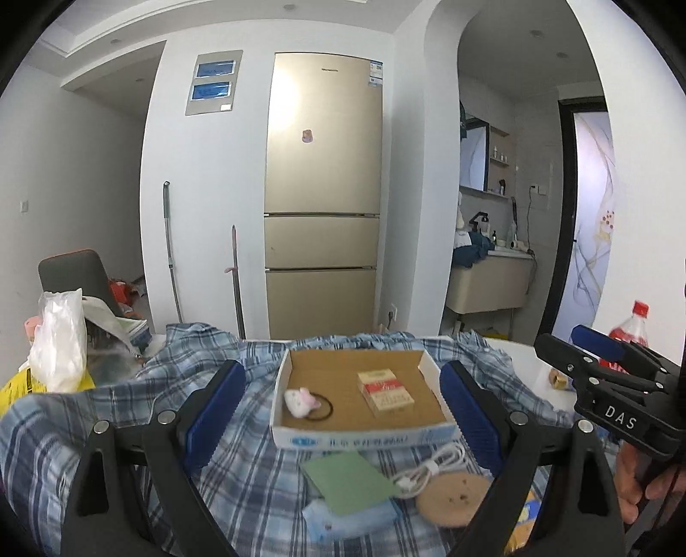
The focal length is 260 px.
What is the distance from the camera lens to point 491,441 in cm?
6.3

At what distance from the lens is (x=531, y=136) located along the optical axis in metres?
1.534

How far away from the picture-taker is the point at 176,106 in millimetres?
1159

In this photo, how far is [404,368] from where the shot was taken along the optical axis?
1.464ft

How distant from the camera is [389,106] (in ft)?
4.905

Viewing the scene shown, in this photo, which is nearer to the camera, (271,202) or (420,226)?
(271,202)

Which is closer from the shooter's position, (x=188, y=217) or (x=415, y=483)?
(x=415, y=483)

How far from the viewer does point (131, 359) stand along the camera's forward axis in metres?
0.336

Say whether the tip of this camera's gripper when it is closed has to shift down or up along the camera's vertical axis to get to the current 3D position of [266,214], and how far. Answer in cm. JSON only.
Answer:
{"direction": "up", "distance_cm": 36.1}

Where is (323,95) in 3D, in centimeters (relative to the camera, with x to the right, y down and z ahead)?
(-9.1, -87.3, 95.1)

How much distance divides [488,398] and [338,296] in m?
1.190

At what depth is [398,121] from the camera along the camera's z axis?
1.441m

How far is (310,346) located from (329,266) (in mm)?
765

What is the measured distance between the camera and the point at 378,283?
1.880m

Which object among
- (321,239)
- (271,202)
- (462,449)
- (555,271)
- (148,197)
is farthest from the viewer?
(555,271)

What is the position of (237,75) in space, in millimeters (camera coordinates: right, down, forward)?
(-692, -1399, 1189)

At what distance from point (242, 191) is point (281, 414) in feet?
4.881

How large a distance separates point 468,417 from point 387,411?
276mm

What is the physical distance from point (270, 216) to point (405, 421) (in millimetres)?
999

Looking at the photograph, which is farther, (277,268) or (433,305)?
(433,305)

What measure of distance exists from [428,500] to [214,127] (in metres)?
1.883

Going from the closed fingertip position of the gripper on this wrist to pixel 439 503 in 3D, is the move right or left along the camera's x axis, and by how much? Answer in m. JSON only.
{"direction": "right", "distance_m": 0.093}

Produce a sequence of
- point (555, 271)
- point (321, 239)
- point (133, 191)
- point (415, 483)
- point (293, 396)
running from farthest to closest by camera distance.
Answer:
point (133, 191), point (555, 271), point (321, 239), point (293, 396), point (415, 483)

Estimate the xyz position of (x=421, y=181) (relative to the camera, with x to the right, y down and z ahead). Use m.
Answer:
(0.418, -0.576, 1.279)

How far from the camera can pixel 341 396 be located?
1.237 ft

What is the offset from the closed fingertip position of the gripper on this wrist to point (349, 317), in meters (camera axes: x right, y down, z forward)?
(0.030, 0.109, 1.182)

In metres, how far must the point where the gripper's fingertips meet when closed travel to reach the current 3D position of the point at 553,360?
0.146
